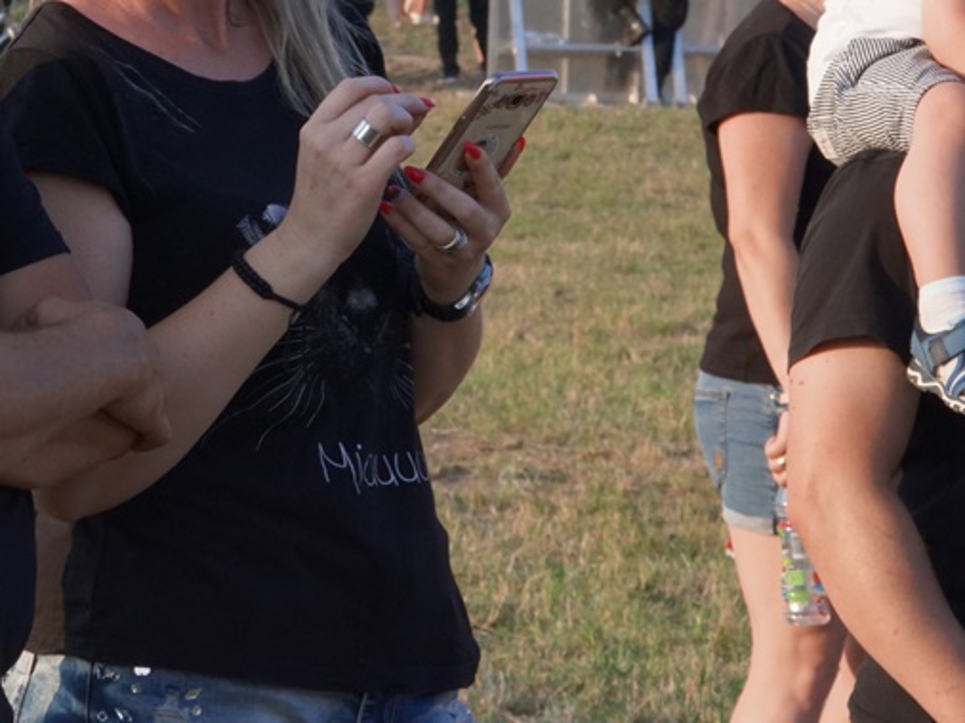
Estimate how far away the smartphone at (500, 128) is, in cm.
475.0
